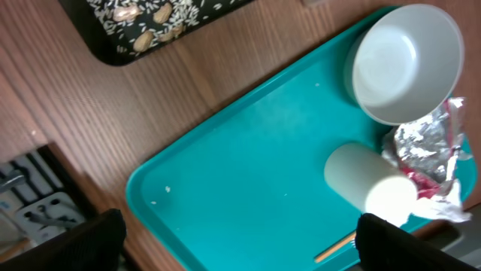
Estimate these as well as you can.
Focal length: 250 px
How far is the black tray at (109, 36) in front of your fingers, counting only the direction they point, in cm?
20.7 cm ahead.
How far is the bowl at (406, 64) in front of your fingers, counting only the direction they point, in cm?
23.2 cm ahead.
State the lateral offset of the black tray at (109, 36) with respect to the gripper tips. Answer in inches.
5.5 in to the left.
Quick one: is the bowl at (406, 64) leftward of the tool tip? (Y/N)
N
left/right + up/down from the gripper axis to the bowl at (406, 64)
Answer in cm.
You'd move 20.1 cm to the right and 2.1 cm up.
